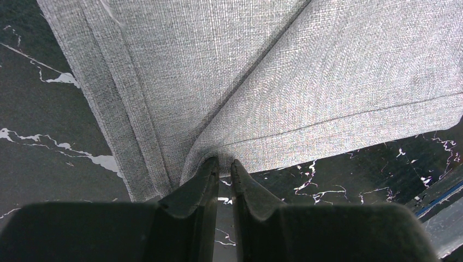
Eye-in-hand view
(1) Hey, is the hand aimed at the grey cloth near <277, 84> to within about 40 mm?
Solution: no
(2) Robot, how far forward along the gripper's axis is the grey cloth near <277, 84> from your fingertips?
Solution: 16 mm
